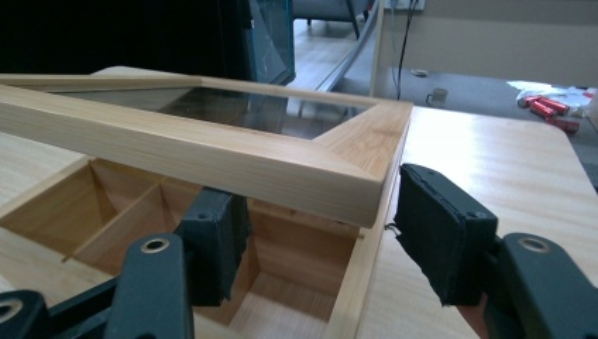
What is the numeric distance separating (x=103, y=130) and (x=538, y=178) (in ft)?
1.225

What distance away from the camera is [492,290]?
67 mm

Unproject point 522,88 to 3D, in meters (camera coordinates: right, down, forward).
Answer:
(1.479, -0.533, 2.007)

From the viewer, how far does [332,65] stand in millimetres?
2517

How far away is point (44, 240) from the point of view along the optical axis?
20.9 cm

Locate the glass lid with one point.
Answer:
(212, 151)

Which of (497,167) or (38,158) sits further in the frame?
(38,158)

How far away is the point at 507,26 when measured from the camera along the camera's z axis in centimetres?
127.4

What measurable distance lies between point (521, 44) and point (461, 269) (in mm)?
1622

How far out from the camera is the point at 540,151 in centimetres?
34.6

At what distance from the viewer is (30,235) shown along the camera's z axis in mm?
201

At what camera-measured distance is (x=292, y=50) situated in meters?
2.234

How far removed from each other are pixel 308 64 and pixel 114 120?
2.603 meters

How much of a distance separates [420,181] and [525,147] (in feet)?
1.166

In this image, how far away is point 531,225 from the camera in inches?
10.30

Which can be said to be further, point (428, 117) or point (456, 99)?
point (456, 99)

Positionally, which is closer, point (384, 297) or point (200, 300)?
point (200, 300)

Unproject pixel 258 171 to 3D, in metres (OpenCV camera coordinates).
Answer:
(-0.011, 0.001, 0.083)
